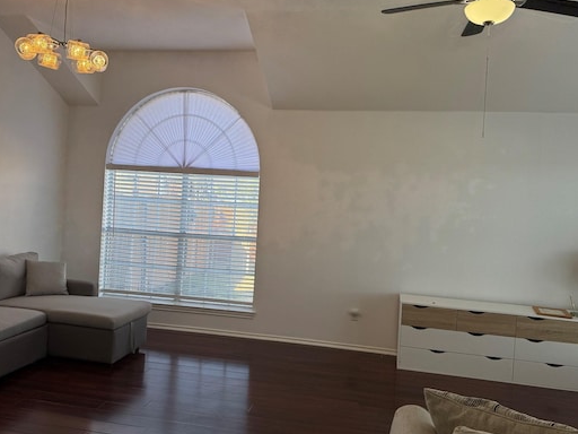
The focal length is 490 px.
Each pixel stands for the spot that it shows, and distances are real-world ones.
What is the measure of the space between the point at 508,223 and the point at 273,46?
9.21 feet

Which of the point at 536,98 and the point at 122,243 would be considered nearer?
the point at 536,98

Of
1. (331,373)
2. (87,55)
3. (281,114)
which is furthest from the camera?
(281,114)

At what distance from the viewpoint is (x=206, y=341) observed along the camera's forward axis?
509 cm

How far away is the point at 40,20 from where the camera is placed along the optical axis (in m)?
4.52

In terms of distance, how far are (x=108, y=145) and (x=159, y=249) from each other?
133 cm

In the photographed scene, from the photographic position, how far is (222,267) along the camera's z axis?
5.50 meters

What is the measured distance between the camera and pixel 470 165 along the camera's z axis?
16.0 feet

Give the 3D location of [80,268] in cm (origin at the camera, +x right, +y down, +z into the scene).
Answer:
(-242, 59, 571)

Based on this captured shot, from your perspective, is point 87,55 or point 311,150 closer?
point 87,55

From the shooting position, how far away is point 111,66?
5.51 meters

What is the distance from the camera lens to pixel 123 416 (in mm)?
3352

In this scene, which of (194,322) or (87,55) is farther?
(194,322)

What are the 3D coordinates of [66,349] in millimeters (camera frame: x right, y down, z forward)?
(-1918, 1138, 4256)

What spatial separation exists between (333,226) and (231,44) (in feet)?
7.04

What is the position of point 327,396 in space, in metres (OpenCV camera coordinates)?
(0.30, 1.40, 3.90)

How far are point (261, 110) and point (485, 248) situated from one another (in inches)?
106

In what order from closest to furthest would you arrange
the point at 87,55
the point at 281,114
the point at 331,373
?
1. the point at 87,55
2. the point at 331,373
3. the point at 281,114

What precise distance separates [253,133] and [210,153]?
22.5 inches

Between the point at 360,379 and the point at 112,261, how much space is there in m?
3.16

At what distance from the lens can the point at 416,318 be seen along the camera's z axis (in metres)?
4.59

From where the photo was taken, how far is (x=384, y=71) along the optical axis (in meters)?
4.47

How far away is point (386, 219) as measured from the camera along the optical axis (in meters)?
5.05
